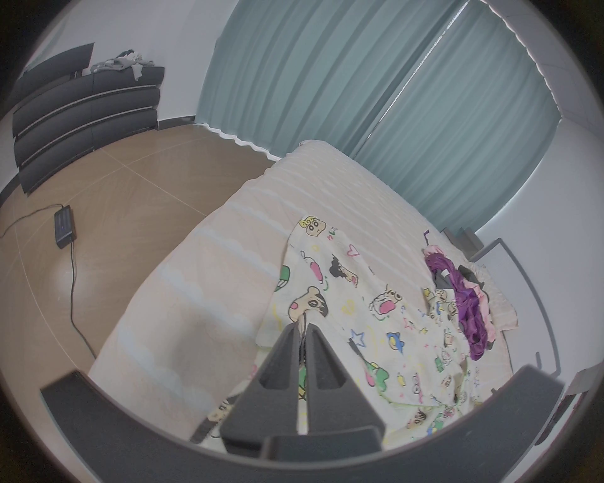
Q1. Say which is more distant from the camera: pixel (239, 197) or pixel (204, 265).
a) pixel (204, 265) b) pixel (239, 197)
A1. b)

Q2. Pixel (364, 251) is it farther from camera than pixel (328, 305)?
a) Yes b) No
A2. a)

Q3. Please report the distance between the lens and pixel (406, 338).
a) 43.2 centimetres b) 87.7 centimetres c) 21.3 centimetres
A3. c)

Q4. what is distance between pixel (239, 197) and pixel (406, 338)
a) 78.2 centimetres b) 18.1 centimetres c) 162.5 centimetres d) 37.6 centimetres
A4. d)

